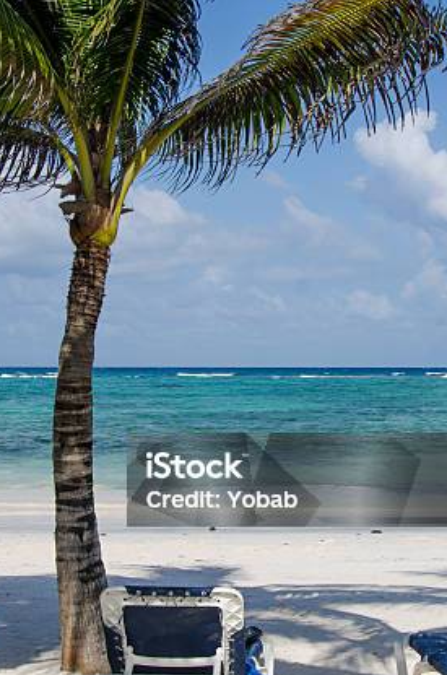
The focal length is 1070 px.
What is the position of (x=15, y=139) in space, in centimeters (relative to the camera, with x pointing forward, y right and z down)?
(696, -136, -130)

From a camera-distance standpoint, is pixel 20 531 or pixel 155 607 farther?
pixel 20 531

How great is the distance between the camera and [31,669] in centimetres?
657

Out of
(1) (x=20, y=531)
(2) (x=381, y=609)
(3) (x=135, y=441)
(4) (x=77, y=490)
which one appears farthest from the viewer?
(3) (x=135, y=441)

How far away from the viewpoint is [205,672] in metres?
5.22

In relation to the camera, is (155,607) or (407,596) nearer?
(155,607)

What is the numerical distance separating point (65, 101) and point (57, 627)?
3.81m

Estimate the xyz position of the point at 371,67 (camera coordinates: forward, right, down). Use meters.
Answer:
(6.43, 0.89, -1.63)

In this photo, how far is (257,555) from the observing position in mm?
12269

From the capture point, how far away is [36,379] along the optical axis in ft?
257

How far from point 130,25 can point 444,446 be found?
34911 millimetres

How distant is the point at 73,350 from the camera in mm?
6508

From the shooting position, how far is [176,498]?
2507 centimetres

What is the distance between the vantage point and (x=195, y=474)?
31446 mm

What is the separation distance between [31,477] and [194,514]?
22.0 feet

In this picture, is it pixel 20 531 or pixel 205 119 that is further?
pixel 20 531

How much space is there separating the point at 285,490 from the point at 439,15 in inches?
778

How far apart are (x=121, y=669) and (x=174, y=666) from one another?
0.28m

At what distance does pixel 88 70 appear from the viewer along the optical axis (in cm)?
626

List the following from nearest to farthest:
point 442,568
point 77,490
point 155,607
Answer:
point 155,607
point 77,490
point 442,568

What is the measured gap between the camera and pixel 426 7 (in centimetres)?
638

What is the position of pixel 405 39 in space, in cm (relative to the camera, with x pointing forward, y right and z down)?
(642, 110, -179)

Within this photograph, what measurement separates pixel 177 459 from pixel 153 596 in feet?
105
